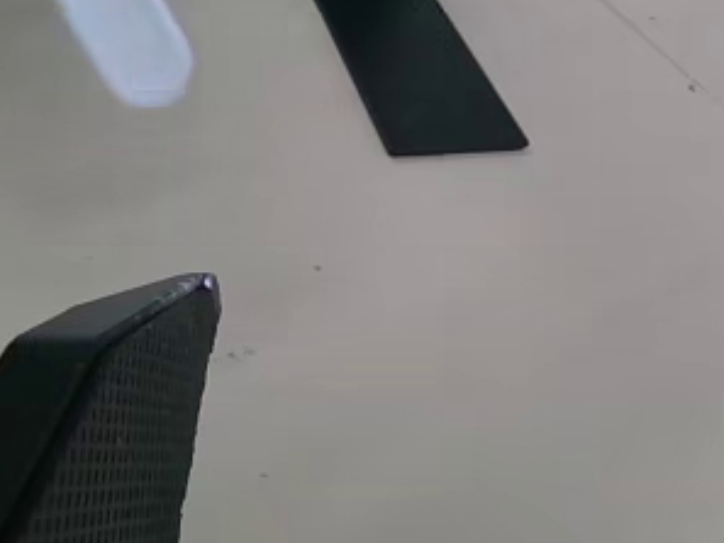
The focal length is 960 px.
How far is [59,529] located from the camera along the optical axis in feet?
0.221

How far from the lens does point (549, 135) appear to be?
343 millimetres

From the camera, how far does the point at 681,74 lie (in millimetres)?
398

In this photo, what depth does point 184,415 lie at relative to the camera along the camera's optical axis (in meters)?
0.095

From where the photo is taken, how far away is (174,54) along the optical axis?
209 millimetres

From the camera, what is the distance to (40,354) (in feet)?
0.248

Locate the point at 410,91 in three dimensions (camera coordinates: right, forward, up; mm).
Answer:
(17, 330, 63)

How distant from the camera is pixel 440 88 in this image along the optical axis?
0.336 m

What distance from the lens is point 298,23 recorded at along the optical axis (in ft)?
1.122

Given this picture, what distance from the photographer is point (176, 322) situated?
93 mm
